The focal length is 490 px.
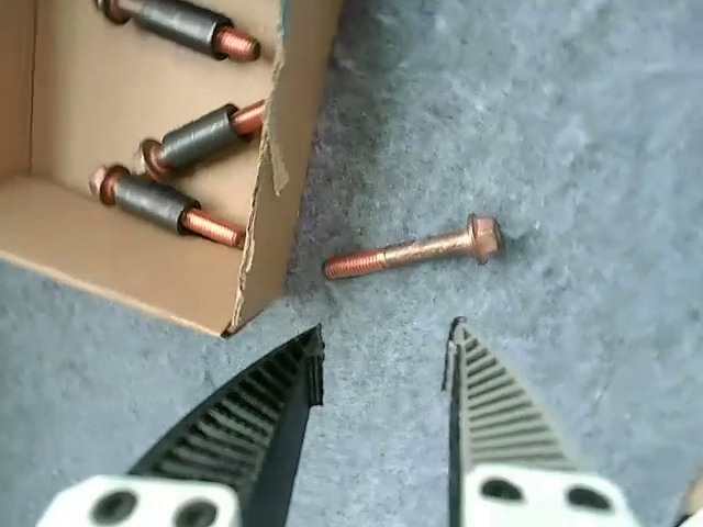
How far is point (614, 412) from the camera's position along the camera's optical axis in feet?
0.655

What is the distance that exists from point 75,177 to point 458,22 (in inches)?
7.80

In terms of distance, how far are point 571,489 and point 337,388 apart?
0.552ft

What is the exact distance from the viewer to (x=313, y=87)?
19.4 centimetres

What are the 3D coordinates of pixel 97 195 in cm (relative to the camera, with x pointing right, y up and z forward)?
(-11.7, 3.2, 23.0)

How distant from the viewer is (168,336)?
262mm

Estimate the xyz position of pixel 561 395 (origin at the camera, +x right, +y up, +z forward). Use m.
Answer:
(0.087, -0.054, 0.205)

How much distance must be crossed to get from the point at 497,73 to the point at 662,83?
0.182ft

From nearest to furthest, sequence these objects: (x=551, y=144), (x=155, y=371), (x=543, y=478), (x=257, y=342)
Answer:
(x=543, y=478) → (x=551, y=144) → (x=257, y=342) → (x=155, y=371)

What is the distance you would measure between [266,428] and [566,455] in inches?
2.10

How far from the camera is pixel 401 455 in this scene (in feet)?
0.770

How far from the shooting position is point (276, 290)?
8.74 inches

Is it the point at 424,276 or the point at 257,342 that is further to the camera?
the point at 257,342

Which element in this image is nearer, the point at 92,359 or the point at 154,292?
the point at 154,292

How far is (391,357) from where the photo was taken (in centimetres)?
22.4

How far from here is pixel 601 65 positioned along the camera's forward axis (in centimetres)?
17.4

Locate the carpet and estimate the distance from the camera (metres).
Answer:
[571,132], 0.181 metres

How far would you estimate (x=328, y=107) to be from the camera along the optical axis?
20.7cm
